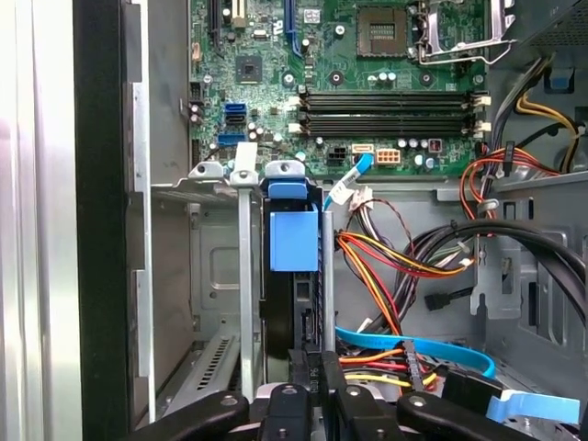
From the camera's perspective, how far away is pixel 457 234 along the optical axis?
26.5 centimetres

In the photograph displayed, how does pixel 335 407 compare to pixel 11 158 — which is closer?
pixel 335 407

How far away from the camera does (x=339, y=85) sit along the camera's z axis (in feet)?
0.988

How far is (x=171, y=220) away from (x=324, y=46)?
0.620 ft

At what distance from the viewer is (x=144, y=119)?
14.9 cm

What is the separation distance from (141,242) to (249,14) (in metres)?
0.235

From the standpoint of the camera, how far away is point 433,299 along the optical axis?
31.8cm

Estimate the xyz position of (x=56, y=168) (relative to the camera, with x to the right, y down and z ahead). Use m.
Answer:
(-0.093, -0.022, 0.141)

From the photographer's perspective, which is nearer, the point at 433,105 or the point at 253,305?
the point at 253,305

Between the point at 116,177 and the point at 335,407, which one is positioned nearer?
the point at 335,407

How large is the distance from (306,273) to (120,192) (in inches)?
3.33

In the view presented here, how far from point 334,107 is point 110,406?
0.249m

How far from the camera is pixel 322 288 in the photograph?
0.560 feet

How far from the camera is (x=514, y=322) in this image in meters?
0.270

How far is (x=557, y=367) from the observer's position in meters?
0.228

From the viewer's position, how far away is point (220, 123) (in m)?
0.297

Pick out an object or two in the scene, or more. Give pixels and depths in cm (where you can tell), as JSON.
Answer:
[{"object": "motherboard", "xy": [367, 83], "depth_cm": 30.1}, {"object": "rails", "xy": [246, 277], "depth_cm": 16.3}, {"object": "disk", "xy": [294, 241], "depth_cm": 16.0}, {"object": "flat blue cable", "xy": [446, 352]}]

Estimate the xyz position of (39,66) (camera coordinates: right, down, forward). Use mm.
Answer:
(-100, -62, 140)
